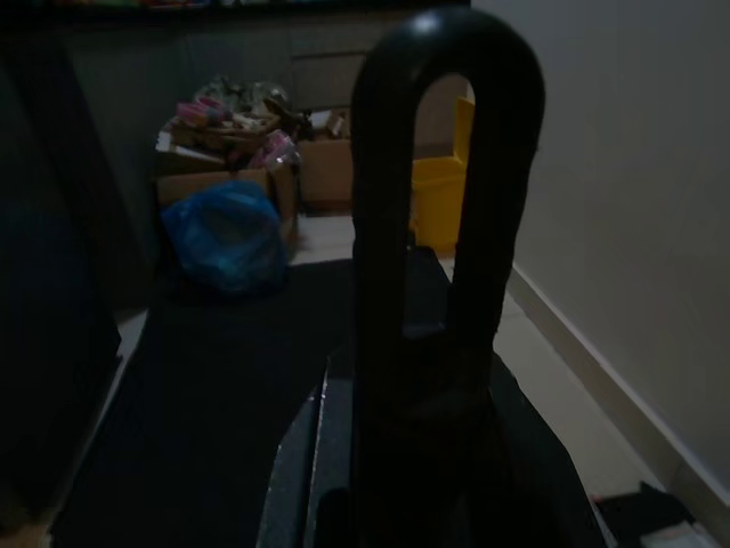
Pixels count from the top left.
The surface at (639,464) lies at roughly 83 centimeters from the camera.
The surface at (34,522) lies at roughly 82 centimeters from the camera.
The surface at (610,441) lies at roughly 87 centimeters from the camera.
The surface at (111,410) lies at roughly 103 centimeters from the camera.
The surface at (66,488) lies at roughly 88 centimeters from the camera.
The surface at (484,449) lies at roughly 7 centimeters from the camera.
